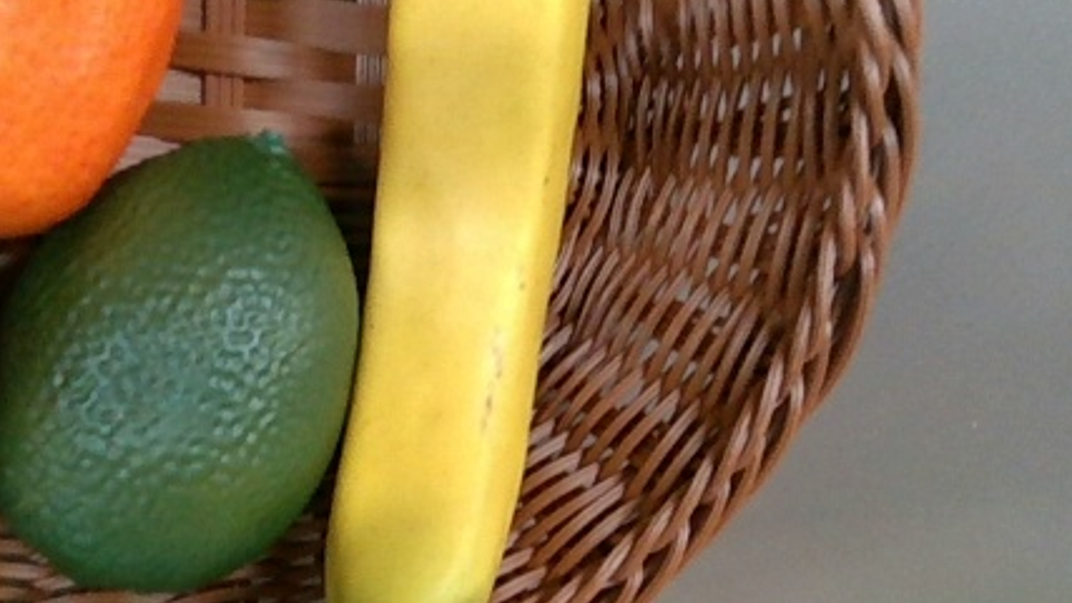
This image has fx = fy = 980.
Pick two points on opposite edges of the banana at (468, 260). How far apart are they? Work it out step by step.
Physical span ~ 3.5 cm
Edge pixels: (371, 251), (551, 269)
Span in pixels = sqrt((551 - 371)**2 + (269 - 251)**2) = 181 px
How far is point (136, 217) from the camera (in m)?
0.162
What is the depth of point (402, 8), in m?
0.176
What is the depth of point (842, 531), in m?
0.296
